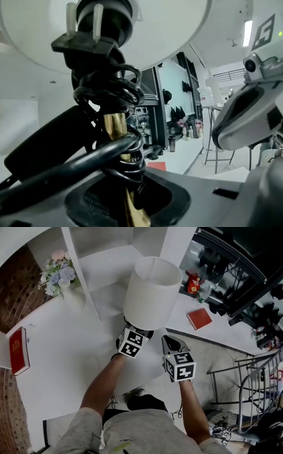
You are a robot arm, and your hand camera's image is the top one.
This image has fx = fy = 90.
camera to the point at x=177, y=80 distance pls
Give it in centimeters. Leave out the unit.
198.5
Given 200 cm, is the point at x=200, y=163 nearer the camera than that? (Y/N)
Y.
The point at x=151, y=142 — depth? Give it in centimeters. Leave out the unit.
137.6
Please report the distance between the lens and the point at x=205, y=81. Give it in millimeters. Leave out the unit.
2996
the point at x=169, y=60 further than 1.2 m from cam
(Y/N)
Y.
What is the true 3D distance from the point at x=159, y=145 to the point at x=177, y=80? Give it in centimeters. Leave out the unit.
146.5
